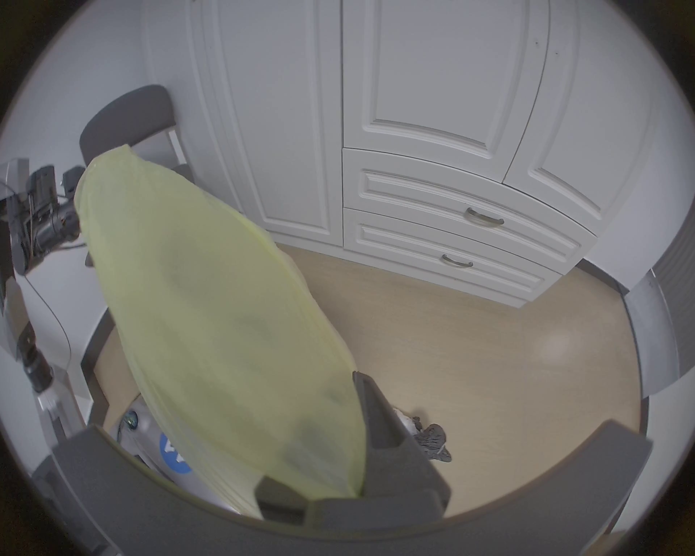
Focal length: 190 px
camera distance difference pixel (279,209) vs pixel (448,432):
251mm
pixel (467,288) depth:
655mm
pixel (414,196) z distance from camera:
452mm
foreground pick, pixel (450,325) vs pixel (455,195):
Pixel (455,195)
